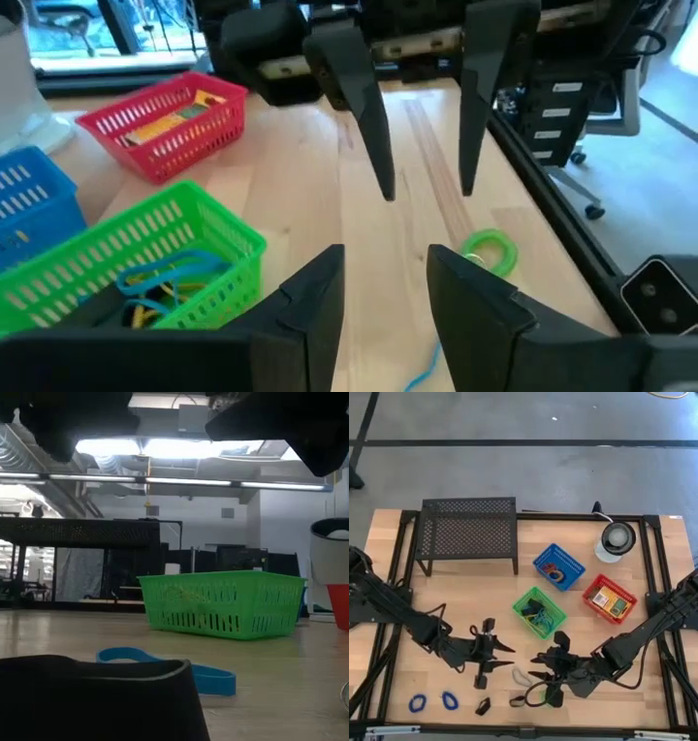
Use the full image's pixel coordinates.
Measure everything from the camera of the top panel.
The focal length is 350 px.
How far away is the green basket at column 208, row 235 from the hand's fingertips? Around 239 mm
